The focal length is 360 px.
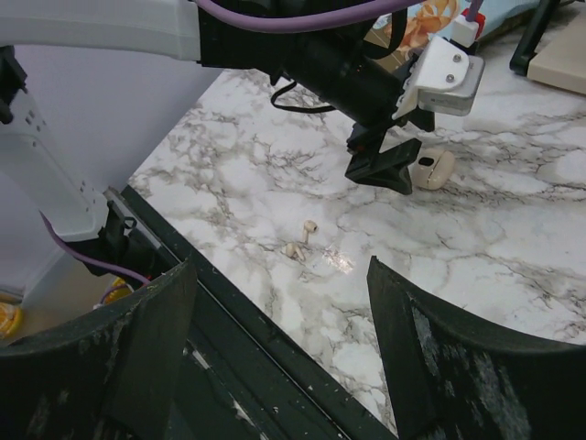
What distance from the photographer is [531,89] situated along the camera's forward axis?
442 mm

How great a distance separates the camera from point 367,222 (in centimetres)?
45.6

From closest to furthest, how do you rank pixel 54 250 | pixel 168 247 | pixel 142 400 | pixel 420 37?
1. pixel 142 400
2. pixel 420 37
3. pixel 168 247
4. pixel 54 250

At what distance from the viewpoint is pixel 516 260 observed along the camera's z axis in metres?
0.357

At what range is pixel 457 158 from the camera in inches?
17.43

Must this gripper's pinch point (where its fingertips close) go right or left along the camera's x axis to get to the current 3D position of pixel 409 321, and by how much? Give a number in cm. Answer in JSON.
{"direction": "right", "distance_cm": 3.6}

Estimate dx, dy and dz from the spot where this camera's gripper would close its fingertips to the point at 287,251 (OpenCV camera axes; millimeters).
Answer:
(-4, 20, 332)

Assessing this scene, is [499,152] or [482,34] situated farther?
[482,34]

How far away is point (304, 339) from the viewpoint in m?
0.419

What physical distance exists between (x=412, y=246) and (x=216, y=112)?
51.7cm

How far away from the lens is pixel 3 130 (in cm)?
33.0

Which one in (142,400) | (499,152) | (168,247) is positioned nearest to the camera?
(142,400)

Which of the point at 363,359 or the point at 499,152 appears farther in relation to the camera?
the point at 499,152

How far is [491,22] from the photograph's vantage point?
0.459m

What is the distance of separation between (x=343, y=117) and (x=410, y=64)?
236 millimetres

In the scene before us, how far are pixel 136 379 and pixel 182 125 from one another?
76.8 centimetres

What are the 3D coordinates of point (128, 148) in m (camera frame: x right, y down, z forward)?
(-0.368, -0.163, 0.788)

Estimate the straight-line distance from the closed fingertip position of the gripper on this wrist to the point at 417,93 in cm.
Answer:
21.6

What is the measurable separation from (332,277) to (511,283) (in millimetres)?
190

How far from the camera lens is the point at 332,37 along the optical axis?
306mm

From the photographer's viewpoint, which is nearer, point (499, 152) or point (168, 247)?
point (499, 152)

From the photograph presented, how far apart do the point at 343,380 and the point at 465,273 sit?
0.557 feet

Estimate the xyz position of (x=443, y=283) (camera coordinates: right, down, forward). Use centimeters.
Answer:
(15.7, 6.5, 37.8)

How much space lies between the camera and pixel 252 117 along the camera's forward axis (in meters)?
0.681

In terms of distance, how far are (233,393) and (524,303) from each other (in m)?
0.328

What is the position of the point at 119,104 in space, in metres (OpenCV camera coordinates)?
(-0.365, -0.244, 0.740)

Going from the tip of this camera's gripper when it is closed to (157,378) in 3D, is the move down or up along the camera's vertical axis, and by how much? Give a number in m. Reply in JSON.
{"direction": "down", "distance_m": 0.027}
